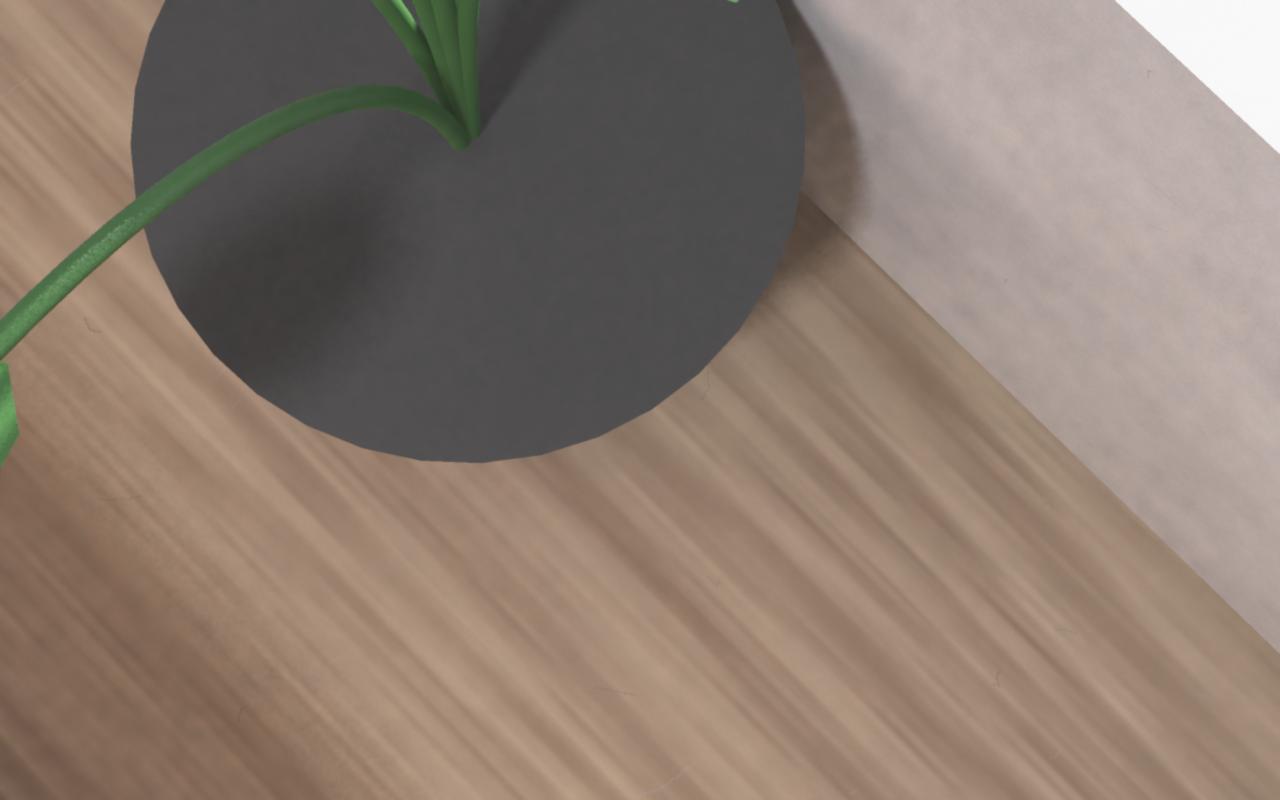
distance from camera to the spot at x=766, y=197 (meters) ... 0.474
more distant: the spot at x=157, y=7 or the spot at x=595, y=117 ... spot at x=157, y=7
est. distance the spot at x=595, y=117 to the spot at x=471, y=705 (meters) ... 0.167
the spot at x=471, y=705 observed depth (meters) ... 0.576
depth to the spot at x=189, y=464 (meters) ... 0.586
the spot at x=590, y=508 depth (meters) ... 0.585
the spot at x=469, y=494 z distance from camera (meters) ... 0.585
